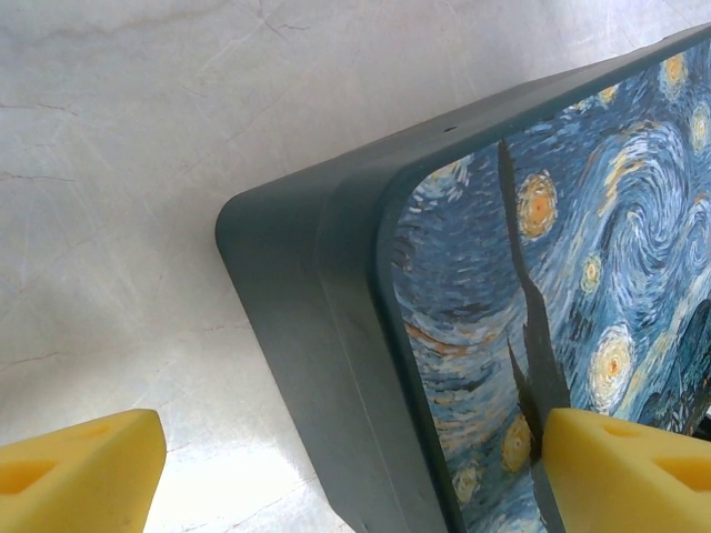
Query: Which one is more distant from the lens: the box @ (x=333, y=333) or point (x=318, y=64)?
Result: point (x=318, y=64)
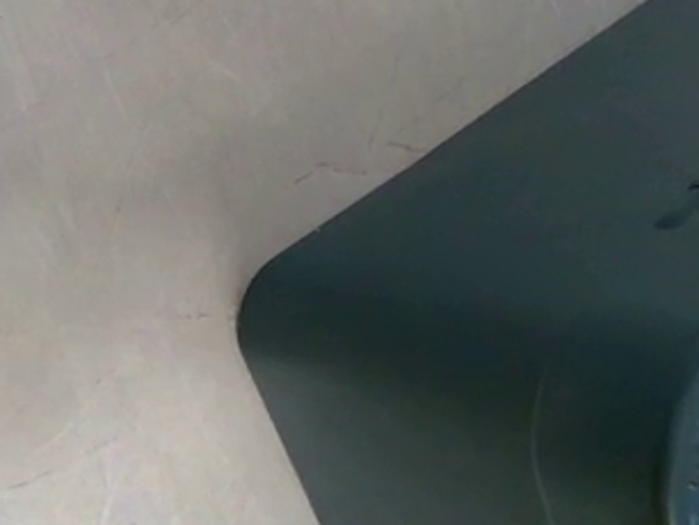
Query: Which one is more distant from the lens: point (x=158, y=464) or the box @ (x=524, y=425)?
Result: point (x=158, y=464)
